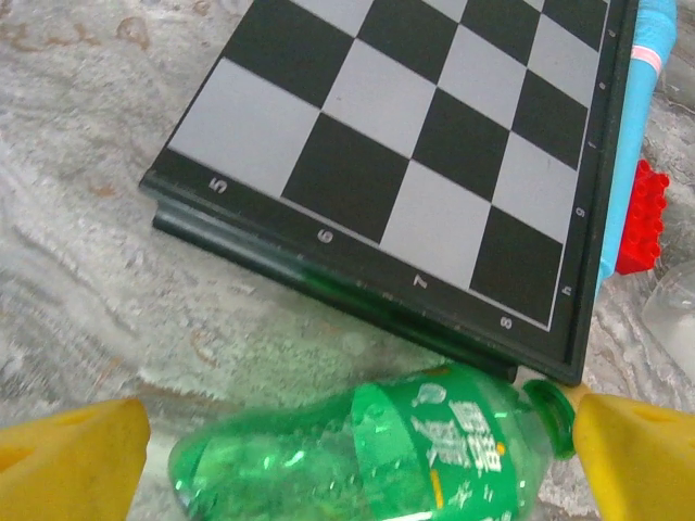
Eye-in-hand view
Prompt: To get the green bottle over to the cyan tube, would it have to move closer to the camera or farther from the camera?
Response: farther

Prompt: Tell me, which is farther from the gripper's fingertips: the red block at pixel [641, 250] or the checkerboard at pixel [420, 135]?
Response: the red block

Prompt: For alignment with the gripper, which side of the frame should the cyan tube be shifted toward?
Response: left

Prompt: Toward which side of the frame must the green bottle be moved to get to the red block at pixel [641, 250]? Say left or right.
Response: right

Prompt: From what you can see on screen, is the checkerboard at pixel [420, 135] up or down from the cyan tube?
Response: down

Prompt: Taking the green bottle as the starting point, is the red block at pixel [641, 250] up or down in the frame?
Response: up

